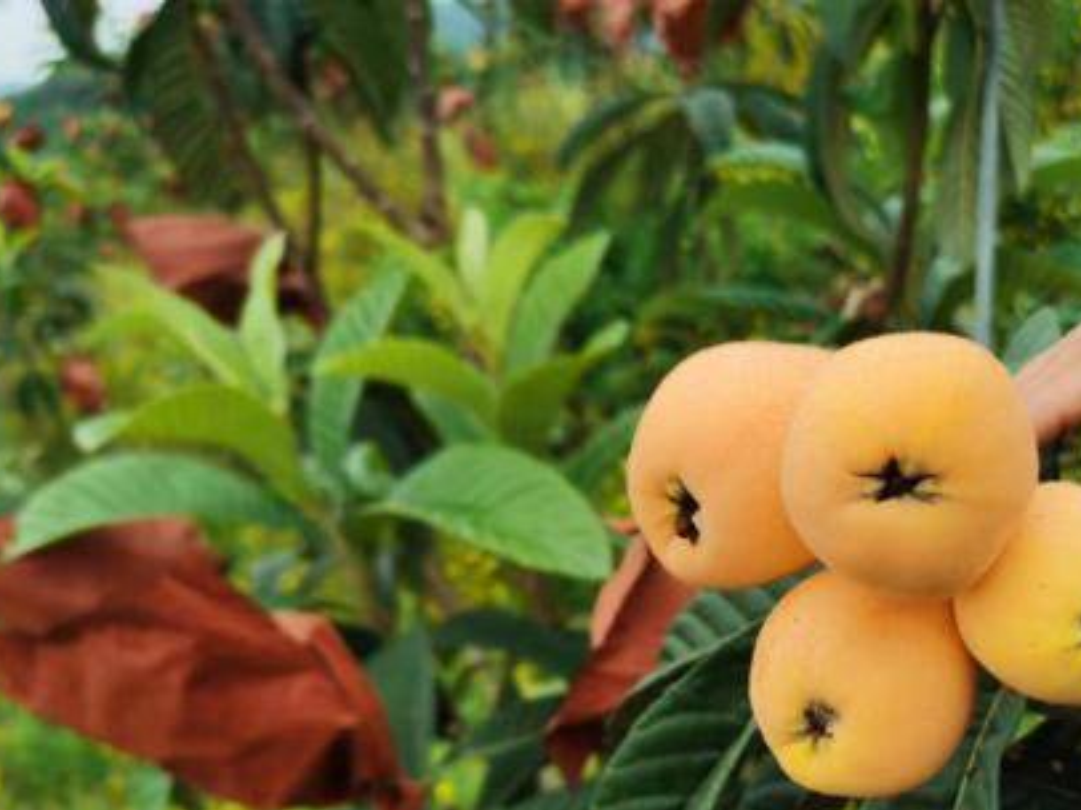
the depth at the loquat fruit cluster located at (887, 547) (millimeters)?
~383 mm

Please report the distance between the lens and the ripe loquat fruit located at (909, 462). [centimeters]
~38.1 cm

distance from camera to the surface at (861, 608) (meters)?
~0.415 m

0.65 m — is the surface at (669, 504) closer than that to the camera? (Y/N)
Y

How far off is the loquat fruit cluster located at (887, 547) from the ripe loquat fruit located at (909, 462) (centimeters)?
~1.7 cm

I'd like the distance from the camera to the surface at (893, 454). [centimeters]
~38.0 cm

